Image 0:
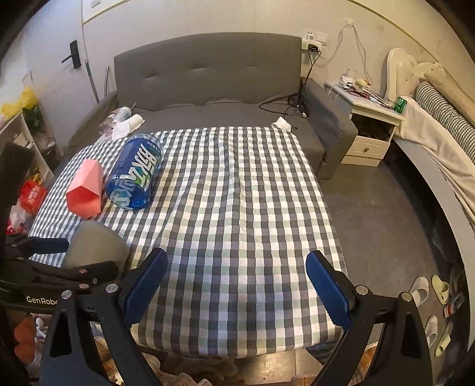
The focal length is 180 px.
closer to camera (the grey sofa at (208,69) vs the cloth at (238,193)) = cloth
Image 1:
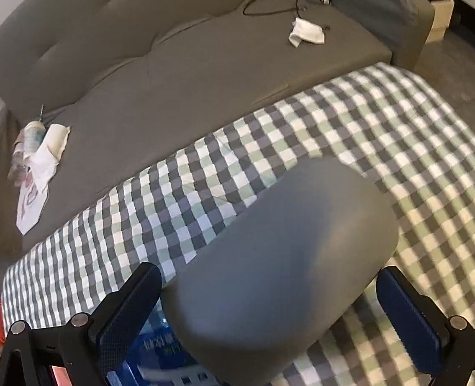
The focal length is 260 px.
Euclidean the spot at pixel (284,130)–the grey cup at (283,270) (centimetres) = 12
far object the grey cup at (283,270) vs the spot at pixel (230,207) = spot at pixel (230,207)
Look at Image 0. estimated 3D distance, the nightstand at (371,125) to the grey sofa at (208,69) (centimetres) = 119
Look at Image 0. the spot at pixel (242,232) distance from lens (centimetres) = 22
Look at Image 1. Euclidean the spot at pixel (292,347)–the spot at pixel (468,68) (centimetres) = 131
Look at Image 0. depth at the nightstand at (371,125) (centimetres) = 101
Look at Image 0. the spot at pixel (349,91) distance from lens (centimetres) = 79
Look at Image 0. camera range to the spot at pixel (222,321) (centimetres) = 15
